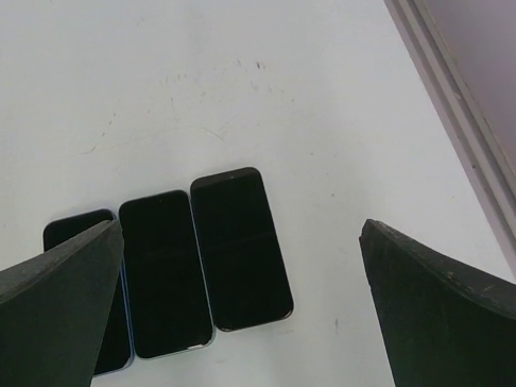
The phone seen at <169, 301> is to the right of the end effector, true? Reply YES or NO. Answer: NO
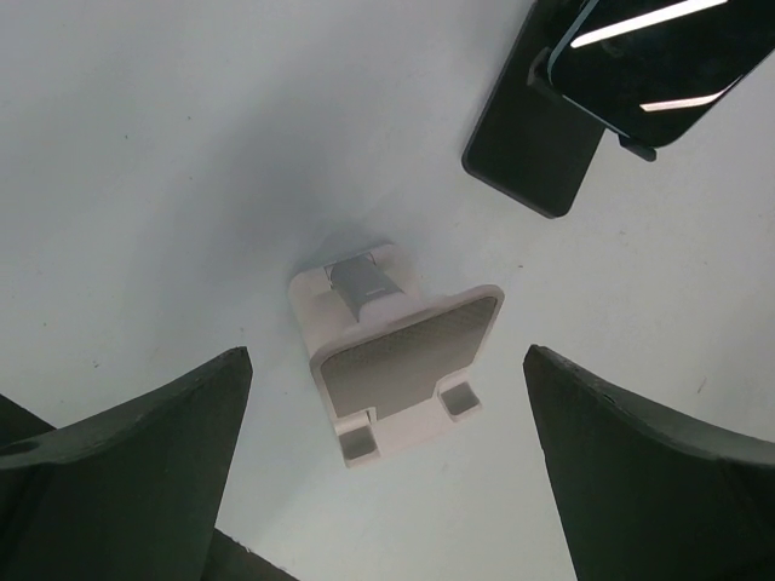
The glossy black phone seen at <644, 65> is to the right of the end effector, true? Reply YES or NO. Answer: YES
